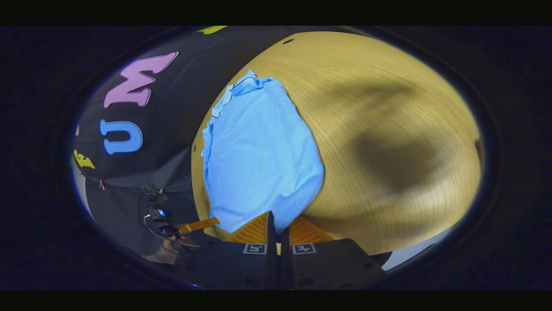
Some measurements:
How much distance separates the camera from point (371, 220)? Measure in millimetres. Roughly 92 millimetres
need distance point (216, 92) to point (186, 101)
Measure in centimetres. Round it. Roughly 16 centimetres
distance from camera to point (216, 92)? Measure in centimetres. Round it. Roughly 48 centimetres
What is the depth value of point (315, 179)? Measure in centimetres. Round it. Roughly 14 centimetres
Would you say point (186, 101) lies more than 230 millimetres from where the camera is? Yes
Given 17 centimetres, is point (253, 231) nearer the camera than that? Yes
